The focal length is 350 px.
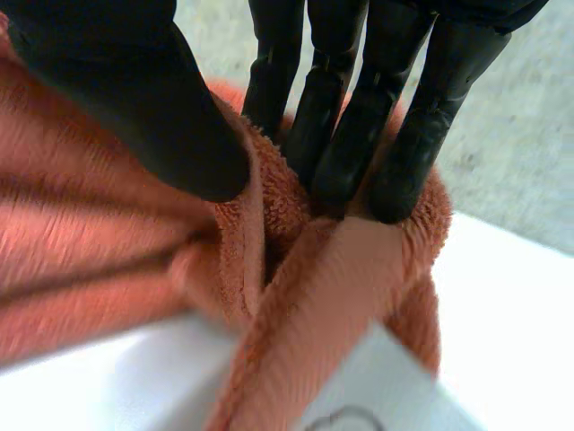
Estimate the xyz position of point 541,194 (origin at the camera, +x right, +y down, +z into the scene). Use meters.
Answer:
(0.340, -0.024, 0.462)

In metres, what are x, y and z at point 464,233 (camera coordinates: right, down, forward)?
(0.233, 0.028, 0.455)

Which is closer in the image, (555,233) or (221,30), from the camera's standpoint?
(555,233)

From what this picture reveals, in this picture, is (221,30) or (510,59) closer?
(510,59)

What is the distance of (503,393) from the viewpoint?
26.5 cm

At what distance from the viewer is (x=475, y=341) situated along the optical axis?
0.305m

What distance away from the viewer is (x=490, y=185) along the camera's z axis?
0.488 metres

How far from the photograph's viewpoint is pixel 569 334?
12.96 inches

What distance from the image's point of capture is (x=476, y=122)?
48.1 centimetres

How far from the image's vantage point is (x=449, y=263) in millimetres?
395

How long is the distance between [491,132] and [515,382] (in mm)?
329

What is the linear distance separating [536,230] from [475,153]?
131 millimetres

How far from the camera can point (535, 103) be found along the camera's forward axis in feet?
1.461

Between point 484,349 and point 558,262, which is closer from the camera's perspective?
point 484,349

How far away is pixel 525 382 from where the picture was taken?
276 millimetres

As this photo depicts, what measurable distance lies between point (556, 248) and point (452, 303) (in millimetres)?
238

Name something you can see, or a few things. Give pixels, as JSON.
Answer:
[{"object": "white label", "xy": [377, 386]}]

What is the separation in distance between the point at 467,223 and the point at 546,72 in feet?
0.683
